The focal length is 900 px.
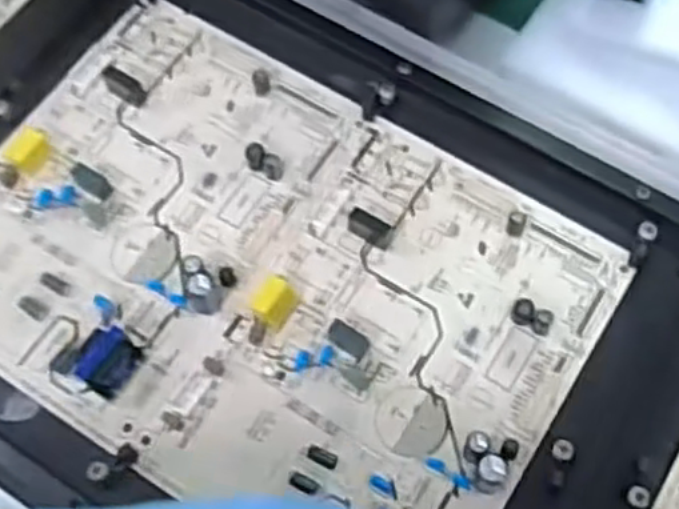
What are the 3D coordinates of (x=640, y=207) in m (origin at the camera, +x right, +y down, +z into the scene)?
(0.141, -0.022, 0.412)

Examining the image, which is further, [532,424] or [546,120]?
[546,120]

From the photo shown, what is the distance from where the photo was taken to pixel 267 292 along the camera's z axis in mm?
389

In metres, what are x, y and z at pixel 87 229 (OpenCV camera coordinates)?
(-0.118, -0.012, 0.425)

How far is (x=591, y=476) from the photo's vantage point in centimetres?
36.2

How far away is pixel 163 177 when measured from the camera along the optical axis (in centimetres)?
43.5

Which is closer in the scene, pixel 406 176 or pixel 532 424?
pixel 532 424

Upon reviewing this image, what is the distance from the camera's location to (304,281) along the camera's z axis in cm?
41.1

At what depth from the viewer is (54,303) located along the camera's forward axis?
410mm

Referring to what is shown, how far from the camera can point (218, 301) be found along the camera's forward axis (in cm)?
40.8

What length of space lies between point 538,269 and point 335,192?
10.1cm

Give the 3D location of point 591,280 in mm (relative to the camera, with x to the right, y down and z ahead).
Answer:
(115, 12, 406)

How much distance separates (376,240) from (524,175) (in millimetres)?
78

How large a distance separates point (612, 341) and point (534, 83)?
0.429ft

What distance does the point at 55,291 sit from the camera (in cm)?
41.2

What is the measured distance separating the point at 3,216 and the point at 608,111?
0.958 ft

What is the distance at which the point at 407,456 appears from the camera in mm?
378

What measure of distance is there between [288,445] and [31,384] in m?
0.116

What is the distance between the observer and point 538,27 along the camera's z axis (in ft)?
1.418

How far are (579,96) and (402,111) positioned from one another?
3.39 inches

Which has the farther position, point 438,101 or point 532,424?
point 438,101
